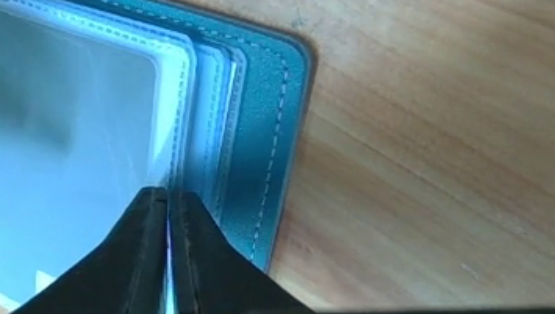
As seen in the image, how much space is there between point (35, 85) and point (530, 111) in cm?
10.3

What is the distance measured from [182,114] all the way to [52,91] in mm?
35

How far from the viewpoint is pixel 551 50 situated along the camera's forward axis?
11.2 cm

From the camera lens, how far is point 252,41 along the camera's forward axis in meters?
0.129

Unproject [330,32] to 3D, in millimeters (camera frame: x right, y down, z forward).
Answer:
(9, -23, 125)

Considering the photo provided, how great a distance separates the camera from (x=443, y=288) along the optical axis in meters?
0.139

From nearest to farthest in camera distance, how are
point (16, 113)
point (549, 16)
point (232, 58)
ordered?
1. point (549, 16)
2. point (232, 58)
3. point (16, 113)

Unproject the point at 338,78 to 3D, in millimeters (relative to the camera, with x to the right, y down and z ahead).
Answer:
(11, -15, 129)

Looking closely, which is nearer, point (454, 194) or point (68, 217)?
point (454, 194)

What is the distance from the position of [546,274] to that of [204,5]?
81mm

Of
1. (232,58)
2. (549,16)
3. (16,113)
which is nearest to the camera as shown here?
(549,16)

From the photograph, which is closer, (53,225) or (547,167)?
(547,167)

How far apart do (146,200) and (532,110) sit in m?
0.071

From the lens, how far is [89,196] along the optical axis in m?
0.157

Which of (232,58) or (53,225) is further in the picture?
(53,225)

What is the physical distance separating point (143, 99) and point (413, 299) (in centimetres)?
6.9

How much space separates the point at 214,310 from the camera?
81 millimetres

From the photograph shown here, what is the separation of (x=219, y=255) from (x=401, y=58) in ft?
0.160

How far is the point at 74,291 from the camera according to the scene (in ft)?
0.281

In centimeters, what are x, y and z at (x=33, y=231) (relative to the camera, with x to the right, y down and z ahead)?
(-6.5, 2.0, 17.2)

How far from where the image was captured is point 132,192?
5.98 inches

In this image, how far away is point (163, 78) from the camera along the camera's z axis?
13.5 cm

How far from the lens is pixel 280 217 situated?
147mm
